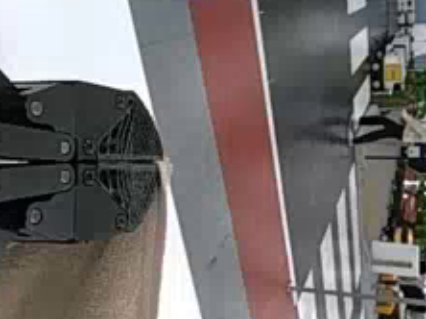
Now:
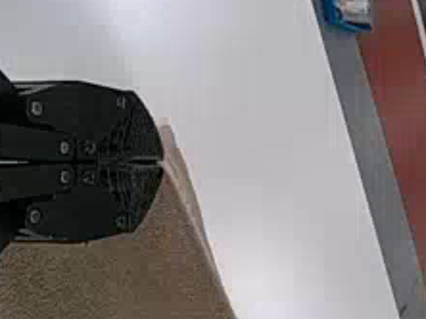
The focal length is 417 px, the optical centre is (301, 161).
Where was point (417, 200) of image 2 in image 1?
[234, 163]
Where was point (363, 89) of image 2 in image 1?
[190, 52]
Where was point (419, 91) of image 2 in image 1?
[246, 60]
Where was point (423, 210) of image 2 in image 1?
[239, 172]
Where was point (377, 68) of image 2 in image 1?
[206, 32]
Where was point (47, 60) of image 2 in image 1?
out of view
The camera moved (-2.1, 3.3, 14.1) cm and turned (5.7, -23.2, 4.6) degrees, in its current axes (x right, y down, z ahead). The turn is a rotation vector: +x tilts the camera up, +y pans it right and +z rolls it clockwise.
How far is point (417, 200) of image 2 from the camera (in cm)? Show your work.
In image 1: (234, 163)
Lens distortion: small
With the camera's turn undone = (234, 163) rotated by (-5.7, 23.2, -4.6) degrees = (408, 204)
Disparity in x = 408 - 417 = -9 px, too small to triangulate
Estimated depth ≈ 254.2 cm
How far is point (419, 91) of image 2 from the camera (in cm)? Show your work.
In image 1: (246, 60)
Lens distortion: small
With the camera's turn undone = (246, 60) rotated by (-5.7, 23.2, -4.6) degrees = (411, 99)
Disparity in x = 411 - 419 = -8 px, too small to triangulate
Estimated depth ≈ 273.9 cm
